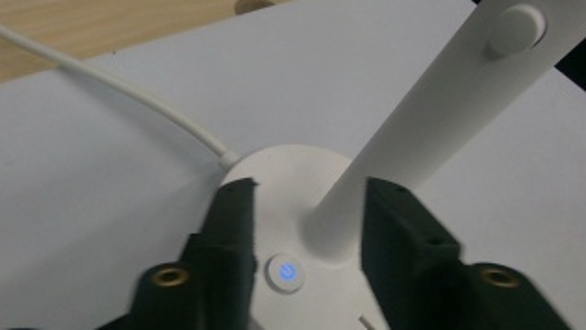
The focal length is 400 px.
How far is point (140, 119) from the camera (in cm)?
21.7
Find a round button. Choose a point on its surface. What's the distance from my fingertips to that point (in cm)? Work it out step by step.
Where the fingertips would meet: pixel (307, 212), depth: about 11.4 cm
Round button: pixel (284, 273), depth: about 15.8 cm
Forward = object depth - fingertip depth = 15.8 - 11.4 = 4.4 cm
Right of the fingertips: about -0.5 cm
Down from the fingertips: about 2.7 cm
Straight-line distance = sqrt(forward^2 + right^2 + down^2) = sqrt(4.4^2 + (-0.5)^2 + 2.7^2) = 5.2 cm
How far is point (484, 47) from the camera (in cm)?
8.9
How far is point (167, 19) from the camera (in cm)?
30.2
